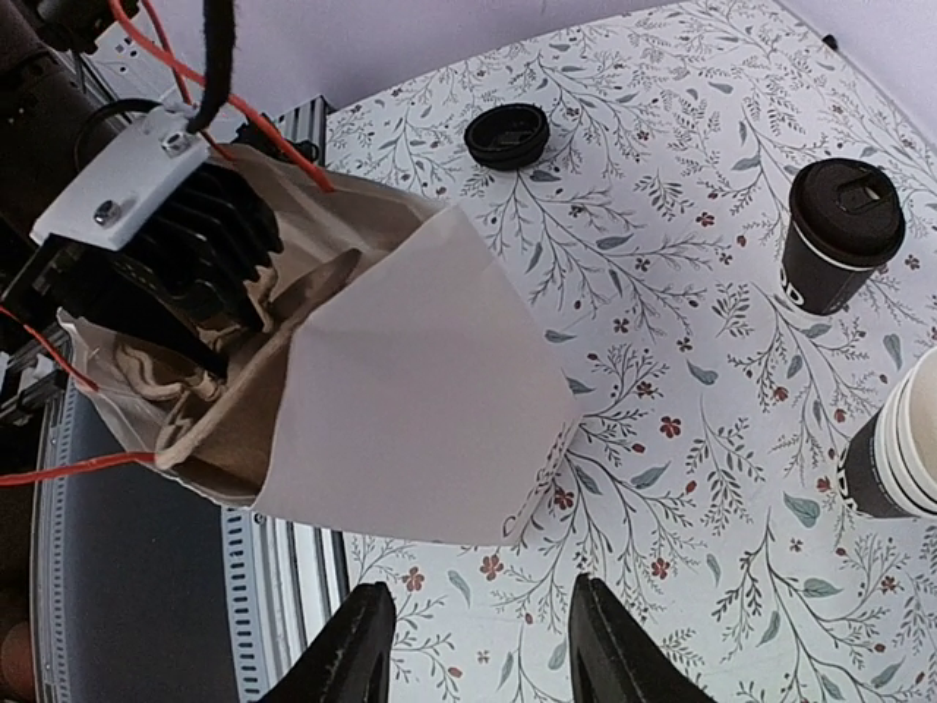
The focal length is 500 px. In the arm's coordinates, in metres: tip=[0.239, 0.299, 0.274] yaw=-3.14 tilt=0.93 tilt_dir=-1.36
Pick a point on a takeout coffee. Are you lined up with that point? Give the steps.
Takeout coffee: at (846, 220)
Where the gripper would land if it went straight down: (580, 582)
Error right in the picture ≈ 0.209 m
Error up in the picture ≈ 0.186 m
Picture right, in the arm's axes = (cos(yaw), sin(yaw)) = (cos(-3.14), sin(-3.14)) = (-1.000, -0.002)
Picture up, in the arm's axes = (-sin(yaw), cos(yaw)) = (0.002, -1.000)
Move = error right × picture right + error up × picture up = 0.209 × (-1.000, -0.002) + 0.186 × (0.002, -1.000) = (-0.209, -0.186) m
Goal = tip + move = (0.239, 0.299) + (-0.209, -0.186) = (0.030, 0.113) m
Length of the move = √((-0.209)² + (-0.186)²) = 0.280 m
Lined up (within 0.02 m)? 0.280 ≥ 0.02, so no
